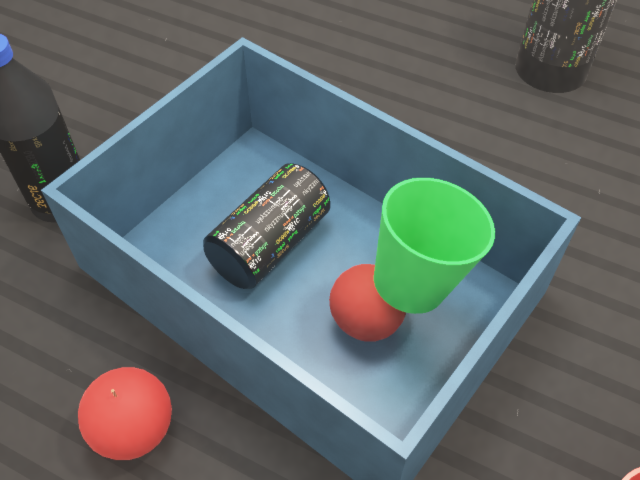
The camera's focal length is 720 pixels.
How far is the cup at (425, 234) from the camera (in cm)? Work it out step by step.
Actual span ≈ 11.0 cm
Endpoints: (376, 289), (466, 191)
Span in the image = sqrt((466 - 376)^2 + (289 - 191)^2) = 133 px
Depth = focal length * actual span / span in the image = 720 * 11.0 / 133 = 59.5 cm
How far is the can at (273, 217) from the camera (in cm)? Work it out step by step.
Actual span ≈ 13.2 cm
Endpoints: (219, 272), (315, 176)
Span in the image = sqrt((315 - 219)^2 + (272 - 176)^2) = 136 px
Depth = focal length * actual span / span in the image = 720 * 13.2 / 136 = 69.9 cm
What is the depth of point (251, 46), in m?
0.729
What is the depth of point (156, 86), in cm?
87.0
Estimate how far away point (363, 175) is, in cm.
74.7
